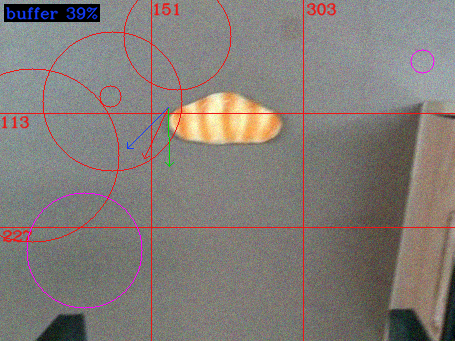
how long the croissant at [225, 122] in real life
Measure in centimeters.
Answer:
13.4 centimeters
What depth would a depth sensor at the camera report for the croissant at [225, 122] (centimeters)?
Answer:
61.8 centimeters
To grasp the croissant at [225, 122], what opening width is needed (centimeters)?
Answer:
6.1 centimeters
